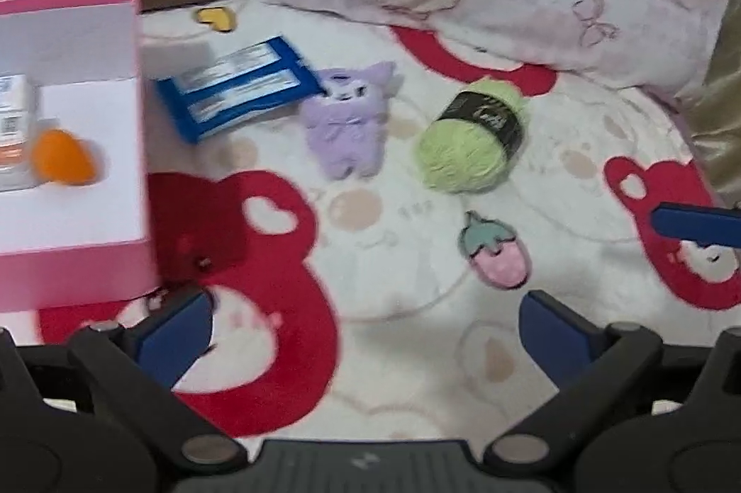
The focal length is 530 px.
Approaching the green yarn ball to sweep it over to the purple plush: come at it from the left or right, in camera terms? right
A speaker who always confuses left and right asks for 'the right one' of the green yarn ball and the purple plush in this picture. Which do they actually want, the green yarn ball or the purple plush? the purple plush
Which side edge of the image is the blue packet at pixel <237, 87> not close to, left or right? right
